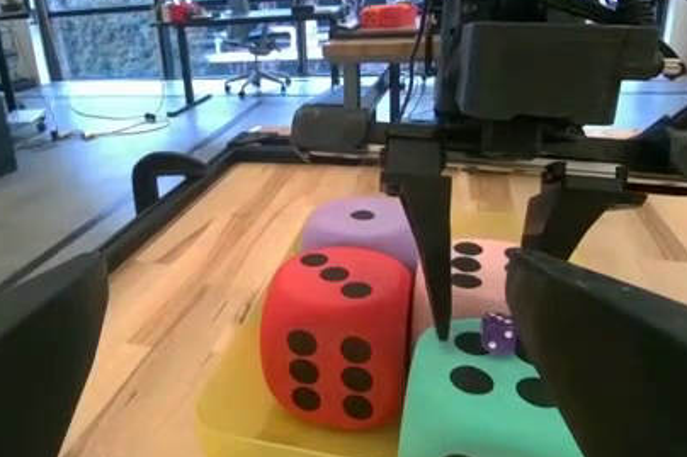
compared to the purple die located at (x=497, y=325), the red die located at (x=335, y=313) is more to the left in this shot.
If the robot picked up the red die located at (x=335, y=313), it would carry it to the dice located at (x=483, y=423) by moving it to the right in the frame.
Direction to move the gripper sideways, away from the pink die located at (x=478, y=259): left.
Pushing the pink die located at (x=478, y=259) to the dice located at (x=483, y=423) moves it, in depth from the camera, closer
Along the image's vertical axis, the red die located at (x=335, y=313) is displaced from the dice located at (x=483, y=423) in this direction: up.
